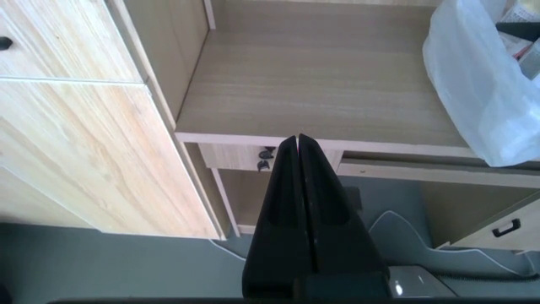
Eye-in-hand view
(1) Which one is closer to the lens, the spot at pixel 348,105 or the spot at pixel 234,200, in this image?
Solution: spot at pixel 348,105
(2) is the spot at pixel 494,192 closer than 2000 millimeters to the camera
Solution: yes
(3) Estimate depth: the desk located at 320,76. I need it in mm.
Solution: 587
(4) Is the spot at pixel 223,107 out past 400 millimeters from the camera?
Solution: yes
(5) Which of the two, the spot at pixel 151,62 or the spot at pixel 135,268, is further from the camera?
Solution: spot at pixel 135,268
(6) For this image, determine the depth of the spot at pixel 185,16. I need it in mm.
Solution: 532
